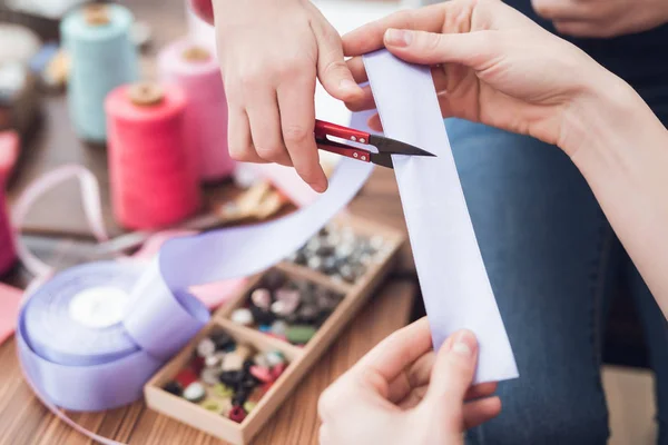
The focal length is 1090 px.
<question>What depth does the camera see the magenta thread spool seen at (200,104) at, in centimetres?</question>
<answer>104.3 centimetres</answer>
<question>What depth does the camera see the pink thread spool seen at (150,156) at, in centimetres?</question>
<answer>97.5 centimetres</answer>
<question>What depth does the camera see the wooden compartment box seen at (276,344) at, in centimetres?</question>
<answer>87.4 centimetres</answer>
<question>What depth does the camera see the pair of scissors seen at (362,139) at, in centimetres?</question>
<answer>78.8 centimetres</answer>
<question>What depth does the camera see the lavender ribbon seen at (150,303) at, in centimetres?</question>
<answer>85.0 centimetres</answer>
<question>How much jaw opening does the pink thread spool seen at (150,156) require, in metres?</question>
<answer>0.075 metres</answer>
